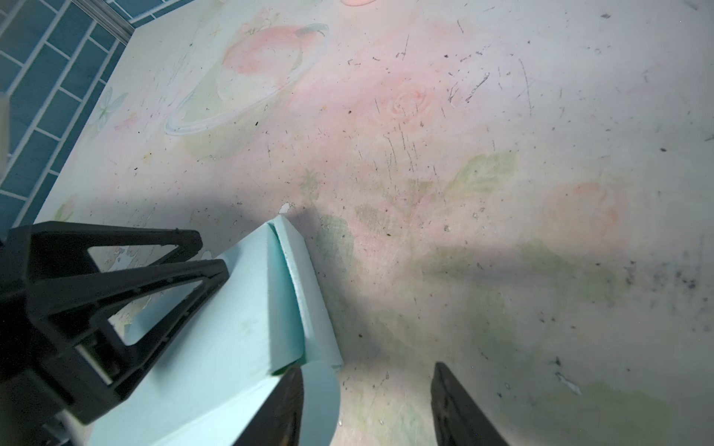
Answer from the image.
Q: Depth to the point at 659,179, please.
A: 14.1 centimeters
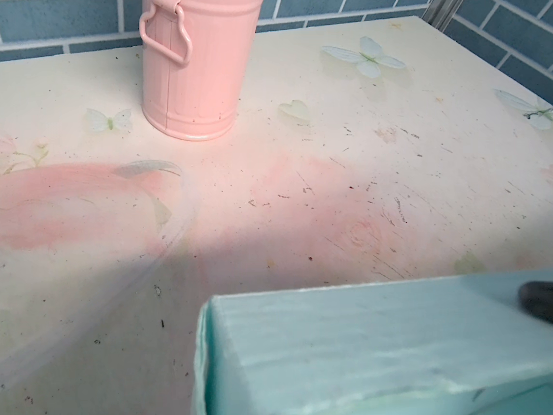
Q: Depth to the point at 242,109, please.
A: 36.2 centimeters
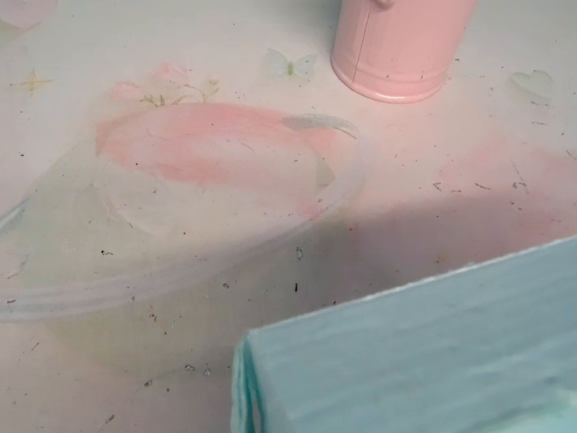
Q: Depth to the point at 287,268, please.
A: 25.6 centimeters
